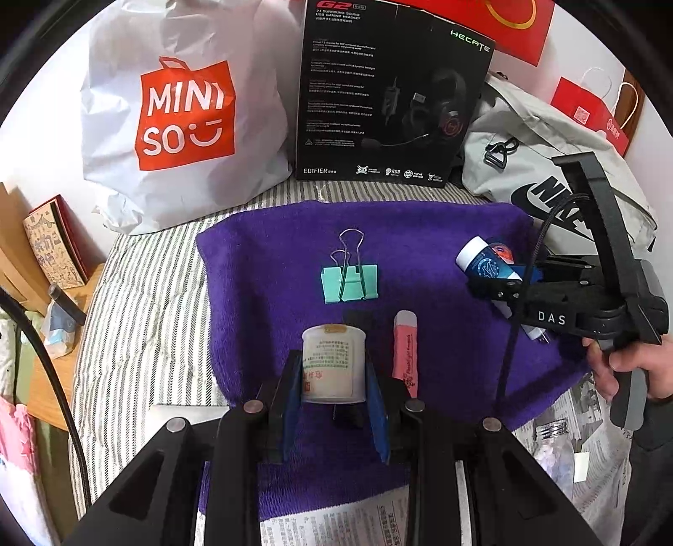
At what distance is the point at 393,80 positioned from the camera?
0.20 m

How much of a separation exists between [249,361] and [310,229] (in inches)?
4.74

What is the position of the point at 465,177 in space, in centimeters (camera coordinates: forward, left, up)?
(31.9, -19.6, 16.9)

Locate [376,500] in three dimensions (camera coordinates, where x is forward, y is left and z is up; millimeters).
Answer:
(121, -27, -131)

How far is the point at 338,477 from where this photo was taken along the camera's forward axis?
10.5 cm

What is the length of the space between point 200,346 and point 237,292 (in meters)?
0.05

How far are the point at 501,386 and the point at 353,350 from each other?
14.8cm

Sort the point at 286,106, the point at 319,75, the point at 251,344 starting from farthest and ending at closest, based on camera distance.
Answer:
the point at 286,106 → the point at 319,75 → the point at 251,344

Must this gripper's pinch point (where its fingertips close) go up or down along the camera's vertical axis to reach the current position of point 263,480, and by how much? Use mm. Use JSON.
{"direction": "down", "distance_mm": 59}

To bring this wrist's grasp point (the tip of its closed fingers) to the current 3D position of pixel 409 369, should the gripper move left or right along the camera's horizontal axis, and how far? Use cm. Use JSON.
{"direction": "right", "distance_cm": 5.0}

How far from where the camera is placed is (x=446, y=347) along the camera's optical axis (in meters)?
0.18

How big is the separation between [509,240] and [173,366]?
364mm

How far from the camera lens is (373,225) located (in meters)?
0.23

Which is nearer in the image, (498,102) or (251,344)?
(251,344)

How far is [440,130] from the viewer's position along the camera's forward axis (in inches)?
9.77

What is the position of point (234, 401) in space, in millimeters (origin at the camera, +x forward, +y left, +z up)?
(117, 51, -56)

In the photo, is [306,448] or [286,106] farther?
[286,106]

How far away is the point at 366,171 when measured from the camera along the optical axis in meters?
0.29

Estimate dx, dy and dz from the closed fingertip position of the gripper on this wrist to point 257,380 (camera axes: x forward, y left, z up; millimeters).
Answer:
(12, 45, -18)

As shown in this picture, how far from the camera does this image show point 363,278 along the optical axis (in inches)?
7.64

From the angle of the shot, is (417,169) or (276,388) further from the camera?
(417,169)

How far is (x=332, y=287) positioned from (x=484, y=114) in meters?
0.29

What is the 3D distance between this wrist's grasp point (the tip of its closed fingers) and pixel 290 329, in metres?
0.06

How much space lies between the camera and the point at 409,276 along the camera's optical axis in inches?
8.58

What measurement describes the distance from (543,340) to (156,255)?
392mm

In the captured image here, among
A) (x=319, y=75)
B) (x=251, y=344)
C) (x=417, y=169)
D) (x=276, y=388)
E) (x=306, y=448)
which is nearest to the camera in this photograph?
(x=276, y=388)

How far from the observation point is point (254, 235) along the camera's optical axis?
0.646 feet
